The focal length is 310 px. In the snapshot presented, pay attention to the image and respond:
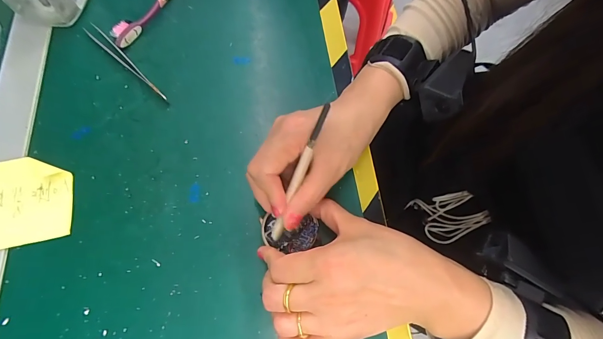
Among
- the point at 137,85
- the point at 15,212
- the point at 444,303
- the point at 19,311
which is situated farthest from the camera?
the point at 137,85

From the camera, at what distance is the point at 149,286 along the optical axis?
0.789 feet

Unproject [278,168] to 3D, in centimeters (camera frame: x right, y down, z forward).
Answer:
(-1.6, -0.1, 21.4)

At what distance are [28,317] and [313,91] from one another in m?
0.29

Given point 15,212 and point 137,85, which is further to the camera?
point 137,85

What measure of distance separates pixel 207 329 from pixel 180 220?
8.6cm

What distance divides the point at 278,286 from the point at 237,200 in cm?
8.6

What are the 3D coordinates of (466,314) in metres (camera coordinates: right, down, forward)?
(0.106, 0.094, 0.203)

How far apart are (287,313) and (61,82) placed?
0.989ft

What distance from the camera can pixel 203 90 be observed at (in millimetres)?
307

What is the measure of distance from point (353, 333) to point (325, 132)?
0.451 ft

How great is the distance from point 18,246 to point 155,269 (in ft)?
0.36

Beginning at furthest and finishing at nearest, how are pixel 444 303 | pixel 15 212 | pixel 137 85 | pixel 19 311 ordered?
pixel 137 85
pixel 15 212
pixel 19 311
pixel 444 303

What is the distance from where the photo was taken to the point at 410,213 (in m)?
0.41

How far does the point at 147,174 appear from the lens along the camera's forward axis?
0.27 metres

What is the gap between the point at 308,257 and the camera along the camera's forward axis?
8.13 inches

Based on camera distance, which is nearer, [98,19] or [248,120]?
[248,120]

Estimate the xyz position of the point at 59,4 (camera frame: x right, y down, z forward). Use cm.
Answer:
(-23.4, -16.0, 30.5)

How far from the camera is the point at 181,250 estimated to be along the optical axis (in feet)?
0.82

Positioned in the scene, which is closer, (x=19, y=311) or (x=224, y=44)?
(x=19, y=311)

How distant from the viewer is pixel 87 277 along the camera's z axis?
0.792 feet

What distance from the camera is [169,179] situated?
272mm

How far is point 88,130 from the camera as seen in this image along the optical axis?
286 millimetres
